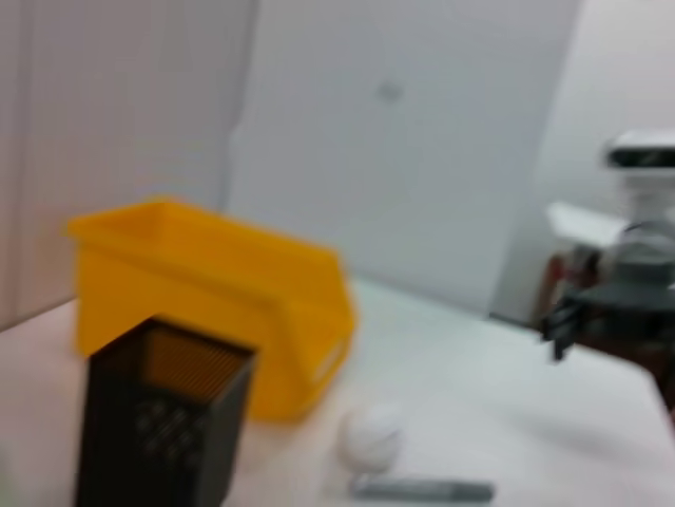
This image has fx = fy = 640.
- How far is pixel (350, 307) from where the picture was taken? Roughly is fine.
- It's about 59 cm away.
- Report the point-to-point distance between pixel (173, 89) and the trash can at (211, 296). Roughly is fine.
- Best guess: 33 cm.
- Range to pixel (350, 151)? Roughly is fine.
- Estimated at 87 cm.
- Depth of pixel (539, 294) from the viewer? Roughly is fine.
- Estimated at 283 cm.
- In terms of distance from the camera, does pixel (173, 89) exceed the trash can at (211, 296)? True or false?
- True.
